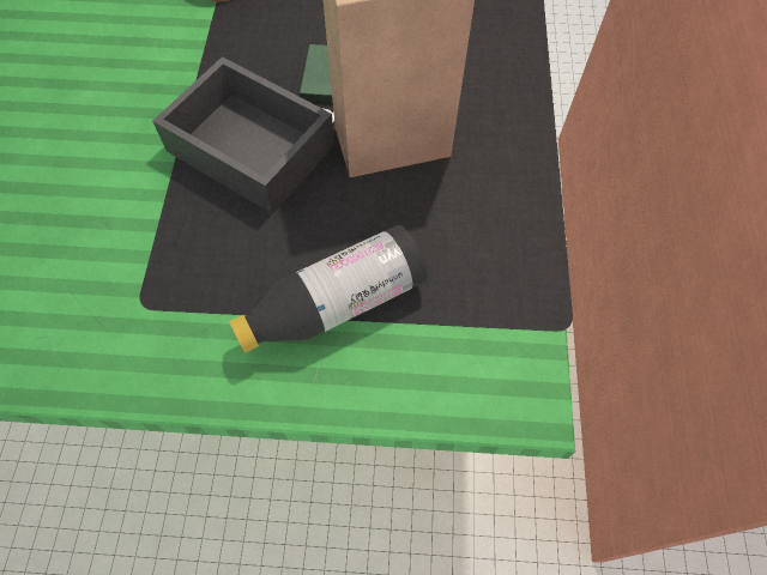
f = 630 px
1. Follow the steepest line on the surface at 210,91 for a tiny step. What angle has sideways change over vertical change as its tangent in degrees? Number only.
0
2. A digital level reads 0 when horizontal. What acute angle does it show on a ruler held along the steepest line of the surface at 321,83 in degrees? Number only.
0
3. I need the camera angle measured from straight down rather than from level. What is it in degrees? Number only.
27
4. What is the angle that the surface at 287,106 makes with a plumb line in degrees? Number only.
0
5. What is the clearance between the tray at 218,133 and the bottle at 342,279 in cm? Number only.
9.1
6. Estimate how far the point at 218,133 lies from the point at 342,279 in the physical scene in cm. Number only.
25.5
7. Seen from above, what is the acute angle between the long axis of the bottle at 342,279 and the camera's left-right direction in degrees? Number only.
29
